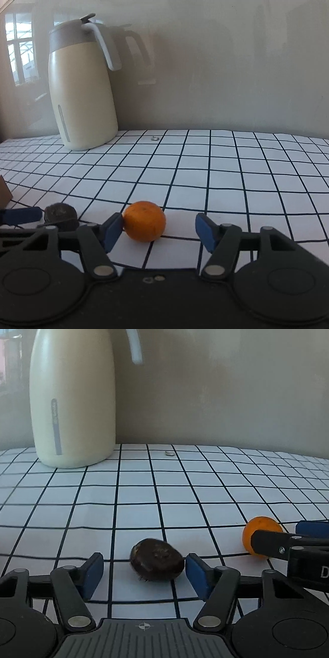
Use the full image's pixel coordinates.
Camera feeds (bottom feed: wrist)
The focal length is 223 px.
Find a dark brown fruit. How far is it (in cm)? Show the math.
Location: (156, 564)
Endpoints: (137, 543), (174, 579)
Size in pixels = √((174 - 137)² + (579 - 543)²) = 52 px
Physical size ≈ 3.8 cm
Distance from the camera = focal length × physical size / size in pixels = 223 × 3.8 / 52 = 16.3 cm
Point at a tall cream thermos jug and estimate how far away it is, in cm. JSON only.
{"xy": [72, 388], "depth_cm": 24.6}
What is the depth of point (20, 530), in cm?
19.8
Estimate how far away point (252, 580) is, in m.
0.088
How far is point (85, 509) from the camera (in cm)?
23.2
